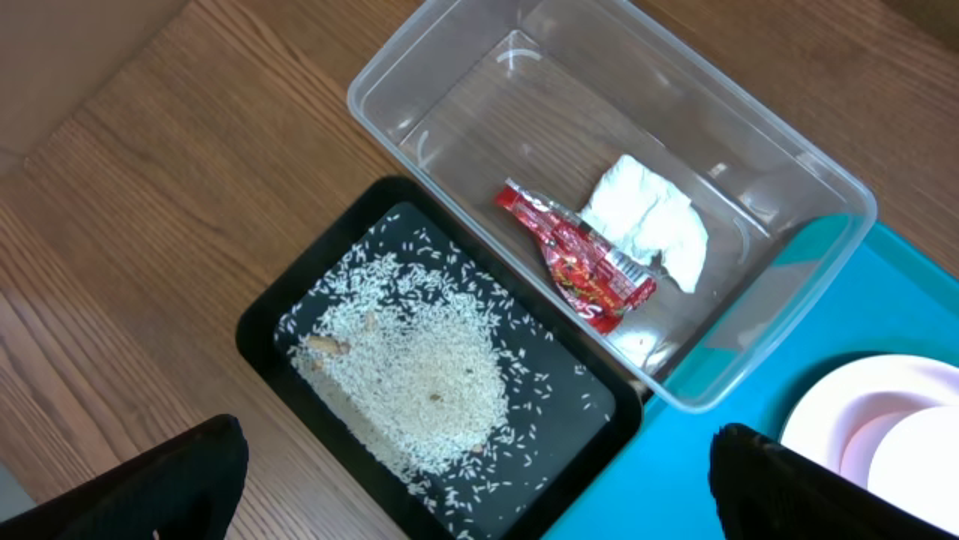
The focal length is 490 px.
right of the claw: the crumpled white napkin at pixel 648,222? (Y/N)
Y
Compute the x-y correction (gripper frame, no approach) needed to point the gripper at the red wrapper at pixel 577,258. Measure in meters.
0.073 m right, then 0.081 m down
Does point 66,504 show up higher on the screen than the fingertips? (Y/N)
N
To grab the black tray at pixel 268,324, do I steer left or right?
Left
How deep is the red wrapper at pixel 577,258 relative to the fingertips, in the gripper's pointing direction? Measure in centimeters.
26.5 cm
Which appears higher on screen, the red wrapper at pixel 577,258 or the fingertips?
The red wrapper at pixel 577,258
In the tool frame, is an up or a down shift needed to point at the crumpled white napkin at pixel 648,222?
Down
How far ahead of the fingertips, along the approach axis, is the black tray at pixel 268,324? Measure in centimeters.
27.6 cm
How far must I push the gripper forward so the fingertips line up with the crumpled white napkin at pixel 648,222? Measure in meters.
0.277 m
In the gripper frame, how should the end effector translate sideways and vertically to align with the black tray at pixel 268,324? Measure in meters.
0.179 m left, then 0.147 m down
